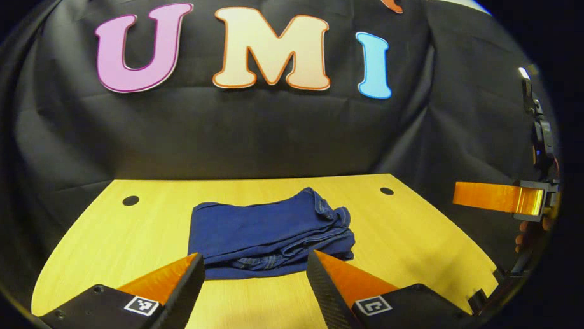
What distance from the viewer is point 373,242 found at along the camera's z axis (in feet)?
1.397

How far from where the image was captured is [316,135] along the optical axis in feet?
2.028

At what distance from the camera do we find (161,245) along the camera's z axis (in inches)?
13.18

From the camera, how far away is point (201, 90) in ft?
1.516

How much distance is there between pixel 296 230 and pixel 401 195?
50.3 cm

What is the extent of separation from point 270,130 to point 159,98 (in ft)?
1.094

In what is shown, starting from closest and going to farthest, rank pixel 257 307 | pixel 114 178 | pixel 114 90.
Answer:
pixel 257 307 → pixel 114 90 → pixel 114 178

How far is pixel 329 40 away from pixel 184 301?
0.673m

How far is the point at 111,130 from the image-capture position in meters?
0.428

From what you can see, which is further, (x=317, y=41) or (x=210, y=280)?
(x=317, y=41)

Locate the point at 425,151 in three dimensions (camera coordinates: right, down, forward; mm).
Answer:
(559, -64, 710)

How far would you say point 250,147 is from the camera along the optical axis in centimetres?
58.3

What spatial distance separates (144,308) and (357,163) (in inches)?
28.93

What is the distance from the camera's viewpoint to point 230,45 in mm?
425

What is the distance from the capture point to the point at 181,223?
0.413 metres

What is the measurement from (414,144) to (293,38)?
628mm

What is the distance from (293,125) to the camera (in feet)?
1.910

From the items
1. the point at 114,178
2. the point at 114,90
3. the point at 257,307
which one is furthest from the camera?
the point at 114,178

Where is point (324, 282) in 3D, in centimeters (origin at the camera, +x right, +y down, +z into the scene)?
(2.4, 8.4, 10.8)

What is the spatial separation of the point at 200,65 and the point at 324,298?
564 mm

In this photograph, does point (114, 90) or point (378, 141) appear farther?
point (378, 141)

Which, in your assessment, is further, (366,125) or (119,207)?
(366,125)

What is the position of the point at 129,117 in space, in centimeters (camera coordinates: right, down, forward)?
(-45.7, -16.4, 43.3)
